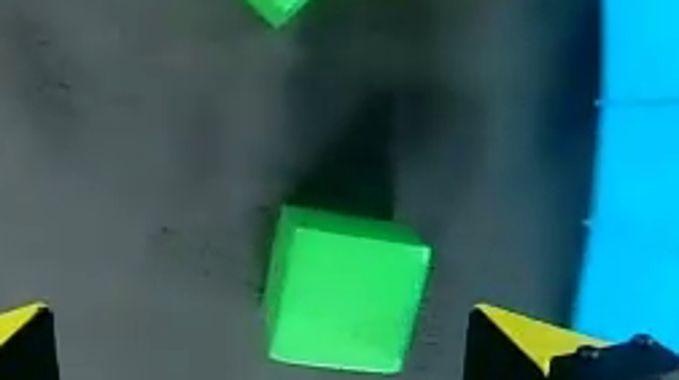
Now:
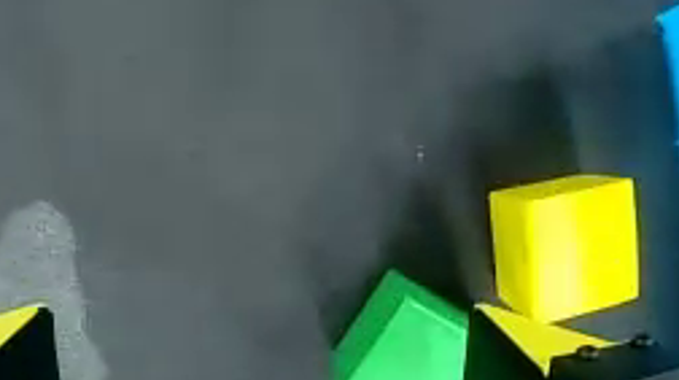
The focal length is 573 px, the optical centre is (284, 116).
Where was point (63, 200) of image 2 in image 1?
out of view
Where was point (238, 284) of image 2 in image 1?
out of view
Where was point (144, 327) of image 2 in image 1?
out of view
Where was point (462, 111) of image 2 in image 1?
out of view
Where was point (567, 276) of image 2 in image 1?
out of view
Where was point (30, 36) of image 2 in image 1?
out of view
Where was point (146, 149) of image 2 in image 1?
out of view
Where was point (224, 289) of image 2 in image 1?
out of view
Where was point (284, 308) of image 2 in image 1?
out of view
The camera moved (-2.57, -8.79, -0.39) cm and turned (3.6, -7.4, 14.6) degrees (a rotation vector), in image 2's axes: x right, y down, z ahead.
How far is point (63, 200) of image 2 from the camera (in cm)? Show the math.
Match in image 1: out of view, so can't triangulate
Estimated depth ≈ 14.9 cm
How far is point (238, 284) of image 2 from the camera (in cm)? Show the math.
Match in image 1: out of view, so can't triangulate
Estimated depth ≈ 14.5 cm
